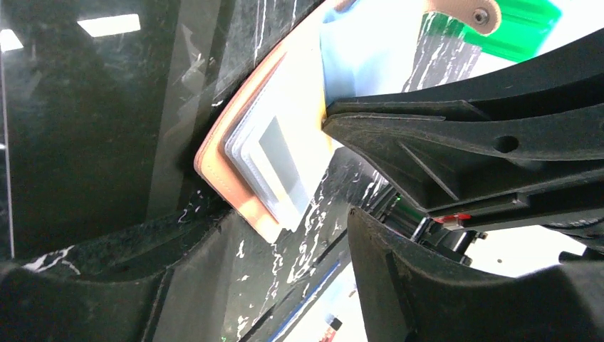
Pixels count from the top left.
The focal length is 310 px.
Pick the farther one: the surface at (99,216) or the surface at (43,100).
the surface at (99,216)
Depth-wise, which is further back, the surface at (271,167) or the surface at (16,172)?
the surface at (271,167)
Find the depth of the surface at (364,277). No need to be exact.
around 11 cm
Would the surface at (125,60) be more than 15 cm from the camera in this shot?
no
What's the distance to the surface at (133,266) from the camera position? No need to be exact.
around 7 cm
